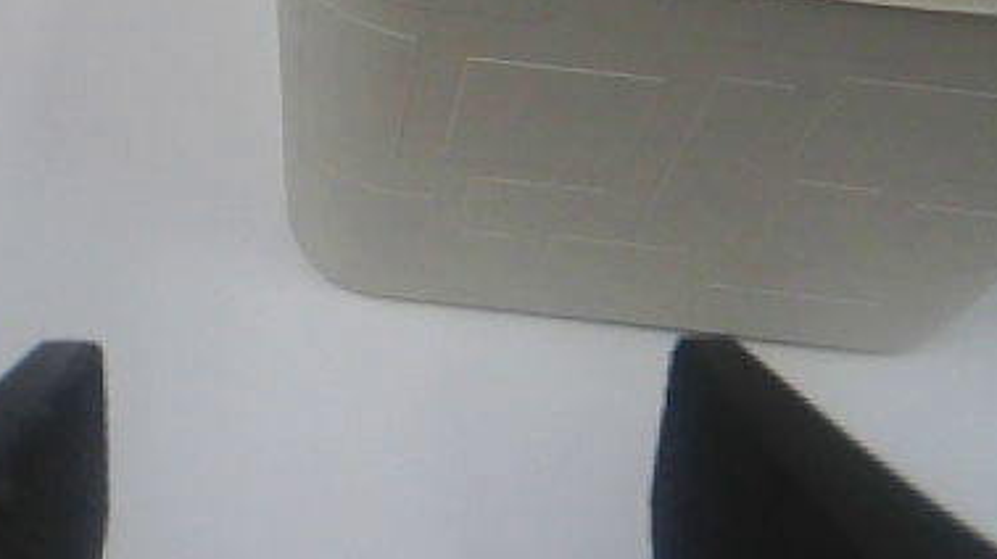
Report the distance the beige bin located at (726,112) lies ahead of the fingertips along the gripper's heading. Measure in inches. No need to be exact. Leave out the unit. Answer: 7
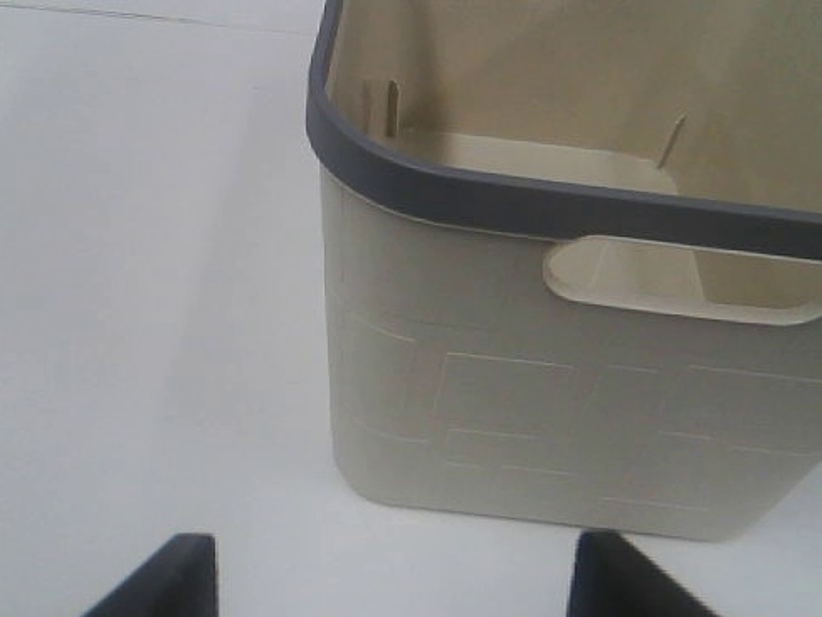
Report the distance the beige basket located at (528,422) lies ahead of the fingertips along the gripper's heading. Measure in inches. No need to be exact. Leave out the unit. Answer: 8
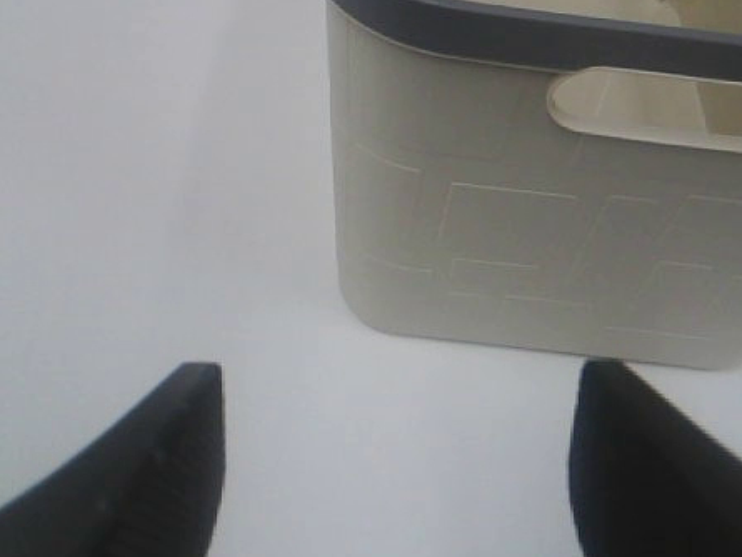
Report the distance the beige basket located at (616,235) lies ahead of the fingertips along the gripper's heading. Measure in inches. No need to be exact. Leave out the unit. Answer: 8
